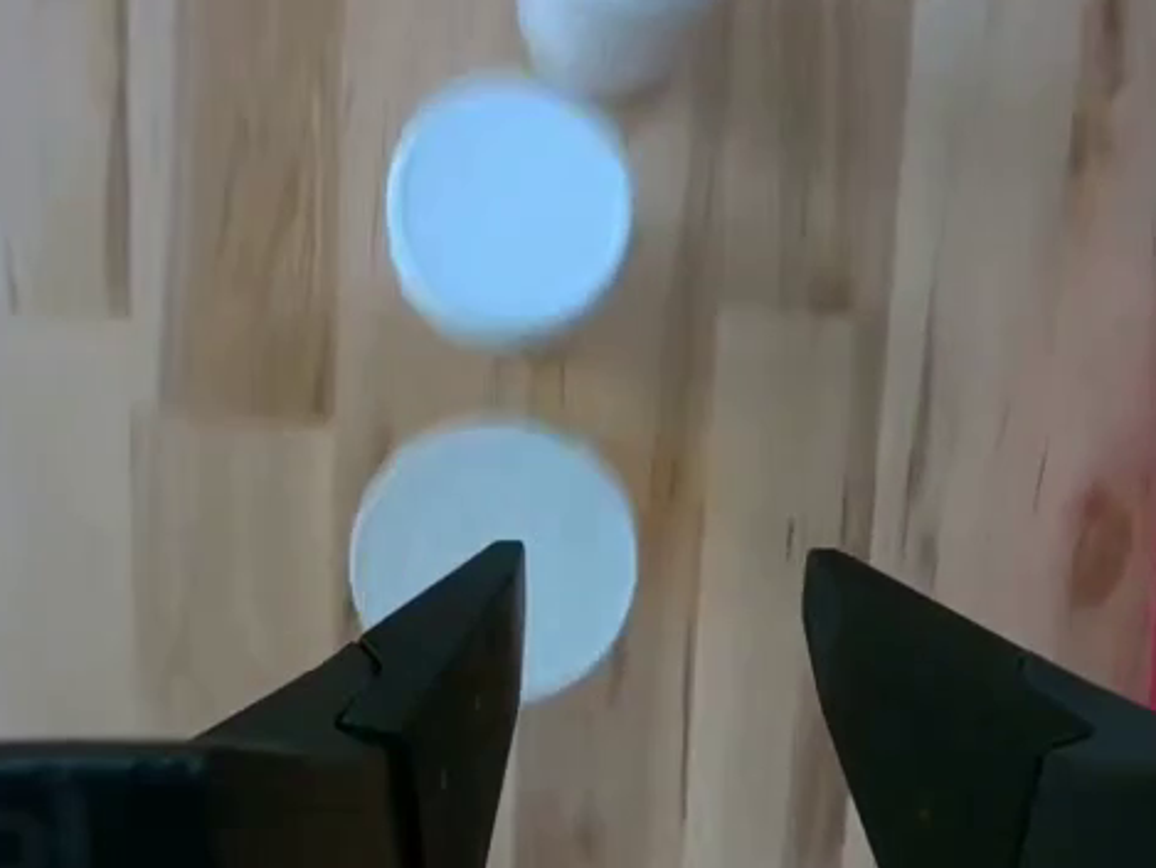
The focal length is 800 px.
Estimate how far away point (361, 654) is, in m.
0.072
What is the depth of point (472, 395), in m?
0.187
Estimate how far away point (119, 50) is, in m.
0.169
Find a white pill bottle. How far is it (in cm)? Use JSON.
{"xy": [607, 45], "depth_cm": 15.4}
